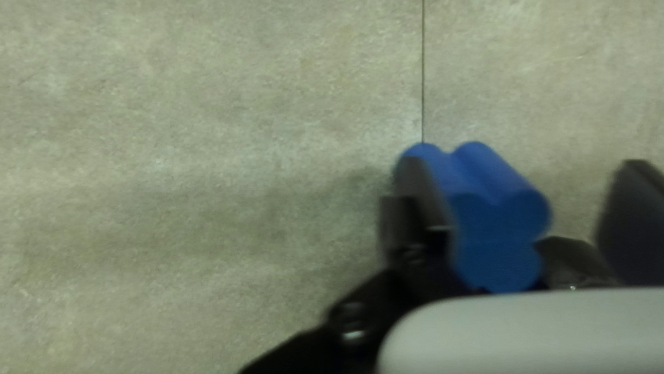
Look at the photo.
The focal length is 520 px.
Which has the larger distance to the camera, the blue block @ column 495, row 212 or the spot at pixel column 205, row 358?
spot at pixel column 205, row 358
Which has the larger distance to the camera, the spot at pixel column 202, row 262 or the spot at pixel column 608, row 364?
spot at pixel column 202, row 262
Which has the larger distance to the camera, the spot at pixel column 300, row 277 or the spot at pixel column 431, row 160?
spot at pixel column 300, row 277
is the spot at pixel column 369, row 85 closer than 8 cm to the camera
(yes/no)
no
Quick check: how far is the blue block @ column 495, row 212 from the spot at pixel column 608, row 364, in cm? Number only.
8
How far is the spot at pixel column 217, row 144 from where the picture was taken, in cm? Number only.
18
